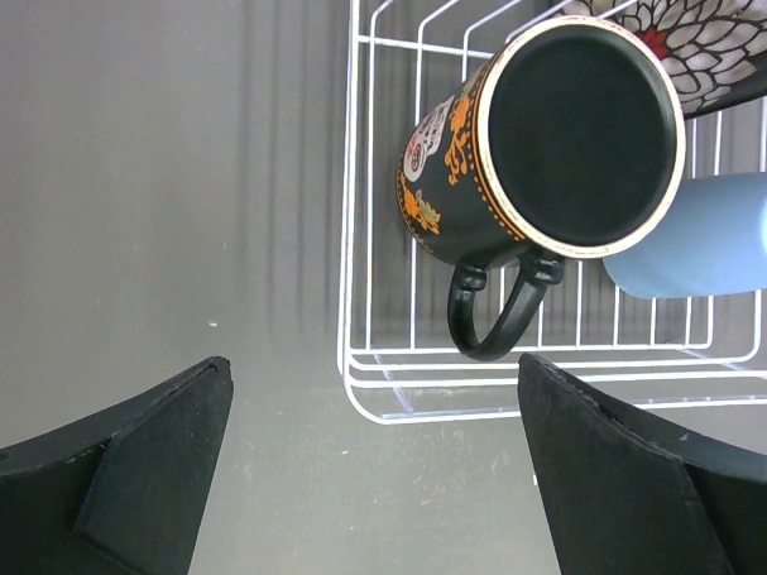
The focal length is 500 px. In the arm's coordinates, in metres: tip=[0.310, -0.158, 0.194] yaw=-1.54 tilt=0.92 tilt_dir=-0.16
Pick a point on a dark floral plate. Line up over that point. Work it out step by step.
Dark floral plate: at (709, 43)
Spot straight below the gripper: (312, 341)
Offset right in the picture ≈ 0.194 m
Offset up in the picture ≈ 0.156 m
Picture right, in the arm's axes = (cos(yaw), sin(yaw)) = (cos(-1.54), sin(-1.54)) = (0.031, -1.000)
Picture up, in the arm's axes = (-sin(yaw), cos(yaw)) = (1.000, 0.031)
Move = offset right × picture right + offset up × picture up = 0.194 × (0.031, -1.000) + 0.156 × (1.000, 0.031) = (0.162, -0.189) m
Goal = tip + move = (0.310, -0.158) + (0.162, -0.189) = (0.472, -0.347) m
Length of the move = √(0.162² + (-0.189)²) = 0.249 m
Lined up already (within 0.02 m)? 0.249 ≥ 0.02, so no
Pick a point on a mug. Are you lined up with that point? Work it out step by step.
Mug: at (546, 163)
Spot straight below the gripper: (312, 341)
Offset right in the picture ≈ 0.083 m
Offset up in the picture ≈ 0.078 m
Picture right, in the arm's axes = (cos(yaw), sin(yaw)) = (cos(-1.54), sin(-1.54)) = (0.031, -1.000)
Picture up, in the arm's axes = (-sin(yaw), cos(yaw)) = (1.000, 0.031)
Move = offset right × picture right + offset up × picture up = 0.083 × (0.031, -1.000) + 0.078 × (1.000, 0.031) = (0.081, -0.081) m
Goal = tip + move = (0.310, -0.158) + (0.081, -0.081) = (0.391, -0.239) m
Length of the move = √(0.081² + (-0.081)²) = 0.115 m
Lined up (within 0.02 m)? 0.115 ≥ 0.02, so no
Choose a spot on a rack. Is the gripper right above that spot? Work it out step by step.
Rack: at (689, 353)
Spot straight below the gripper: (312, 341)
Offset right in the picture ≈ 0.290 m
Offset up in the picture ≈ -0.014 m
Picture right, in the arm's axes = (cos(yaw), sin(yaw)) = (cos(-1.54), sin(-1.54)) = (0.031, -1.000)
Picture up, in the arm's axes = (-sin(yaw), cos(yaw)) = (1.000, 0.031)
Move = offset right × picture right + offset up × picture up = 0.290 × (0.031, -1.000) + (-0.014) × (1.000, 0.031) = (-0.005, -0.290) m
Goal = tip + move = (0.310, -0.158) + (-0.005, -0.290) = (0.305, -0.448) m
Length of the move = √((-0.005)² + (-0.290)²) = 0.290 m
Lined up (within 0.02 m)? 0.290 ≥ 0.02, so no
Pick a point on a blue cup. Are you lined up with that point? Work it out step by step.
Blue cup: at (706, 249)
Spot straight below the gripper: (312, 341)
Offset right in the picture ≈ 0.204 m
Offset up in the picture ≈ 0.051 m
Picture right, in the arm's axes = (cos(yaw), sin(yaw)) = (cos(-1.54), sin(-1.54)) = (0.031, -1.000)
Picture up, in the arm's axes = (-sin(yaw), cos(yaw)) = (1.000, 0.031)
Move = offset right × picture right + offset up × picture up = 0.204 × (0.031, -1.000) + 0.051 × (1.000, 0.031) = (0.057, -0.202) m
Goal = tip + move = (0.310, -0.158) + (0.057, -0.202) = (0.367, -0.360) m
Length of the move = √(0.057² + (-0.202)²) = 0.210 m
Lined up (within 0.02 m)? 0.210 ≥ 0.02, so no
